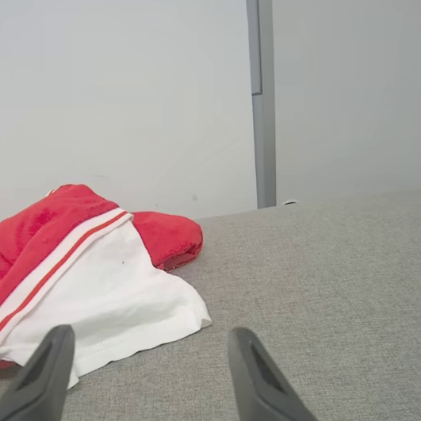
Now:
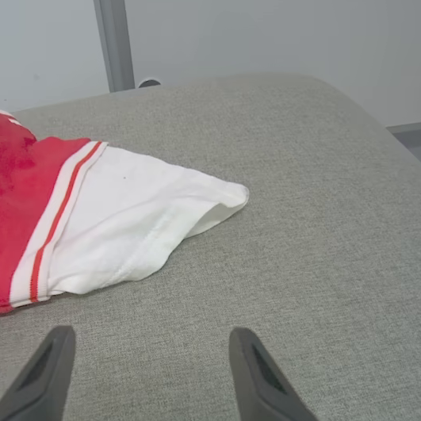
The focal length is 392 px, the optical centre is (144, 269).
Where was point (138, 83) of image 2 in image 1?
[279, 204]
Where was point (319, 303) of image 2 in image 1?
out of view
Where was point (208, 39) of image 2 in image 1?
[348, 165]
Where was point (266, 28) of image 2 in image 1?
[406, 156]
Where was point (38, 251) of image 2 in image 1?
moved
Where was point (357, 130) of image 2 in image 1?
out of view
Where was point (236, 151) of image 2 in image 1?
out of view
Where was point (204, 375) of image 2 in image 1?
out of view
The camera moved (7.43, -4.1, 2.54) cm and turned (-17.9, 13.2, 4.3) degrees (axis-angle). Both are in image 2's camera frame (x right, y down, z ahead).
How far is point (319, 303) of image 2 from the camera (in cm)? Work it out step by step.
Same point in image 1: out of view, so can't triangulate
Estimated depth ≈ 21.3 cm
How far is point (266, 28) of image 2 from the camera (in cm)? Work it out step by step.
Same point in image 1: (406, 156)
Lens distortion: too large to triangulate
Estimated depth ≈ 59.8 cm
